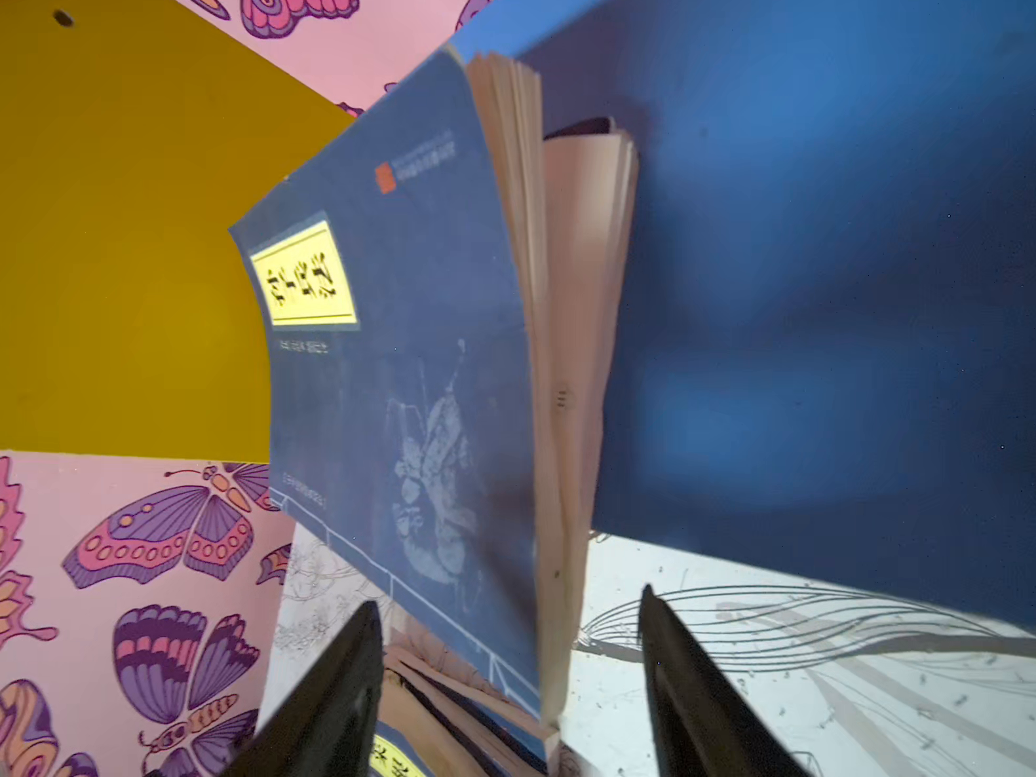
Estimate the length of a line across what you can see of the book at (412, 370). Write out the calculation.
True size ~ 14.4 cm
Opposite edges: (383, 590), (454, 53)
Apparent size = sqrt((454 - 383)**2 + (590 - 53)**2) = 542 px
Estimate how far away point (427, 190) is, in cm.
10.1
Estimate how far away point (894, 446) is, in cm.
8.0
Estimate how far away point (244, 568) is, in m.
0.59
